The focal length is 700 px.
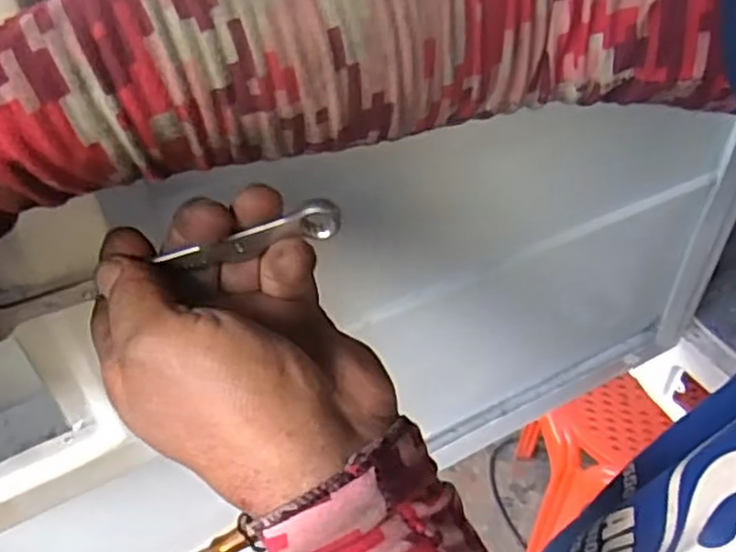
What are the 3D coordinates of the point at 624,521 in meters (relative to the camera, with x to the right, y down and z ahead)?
(0.115, 0.110, 0.309)

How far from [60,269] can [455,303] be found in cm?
38.5

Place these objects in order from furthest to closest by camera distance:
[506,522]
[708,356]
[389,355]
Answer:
[506,522] > [708,356] > [389,355]

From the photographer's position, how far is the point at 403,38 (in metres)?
0.21

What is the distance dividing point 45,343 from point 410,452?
19.1cm

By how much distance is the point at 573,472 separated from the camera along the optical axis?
1.11 m

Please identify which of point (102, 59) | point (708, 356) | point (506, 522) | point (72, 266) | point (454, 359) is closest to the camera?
point (102, 59)

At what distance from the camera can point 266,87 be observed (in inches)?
8.13

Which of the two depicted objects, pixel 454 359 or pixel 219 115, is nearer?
pixel 219 115

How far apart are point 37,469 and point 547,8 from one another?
327 millimetres

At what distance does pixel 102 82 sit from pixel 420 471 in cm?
14.7

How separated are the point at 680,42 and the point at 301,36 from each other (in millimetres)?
117

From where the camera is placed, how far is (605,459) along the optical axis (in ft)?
3.52

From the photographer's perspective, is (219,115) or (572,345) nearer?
(219,115)

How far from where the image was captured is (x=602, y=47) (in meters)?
0.22

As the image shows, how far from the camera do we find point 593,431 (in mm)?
1102

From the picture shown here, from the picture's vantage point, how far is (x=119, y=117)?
19.8 cm

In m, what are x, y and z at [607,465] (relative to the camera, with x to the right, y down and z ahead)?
(0.373, 0.295, 1.073)

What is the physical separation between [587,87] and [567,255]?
441 millimetres

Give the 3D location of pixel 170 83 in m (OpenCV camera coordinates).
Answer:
(-0.055, -0.053, 0.199)

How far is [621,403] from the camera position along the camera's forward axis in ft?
3.71

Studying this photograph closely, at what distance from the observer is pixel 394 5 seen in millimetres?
204

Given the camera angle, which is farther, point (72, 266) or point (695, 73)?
point (72, 266)
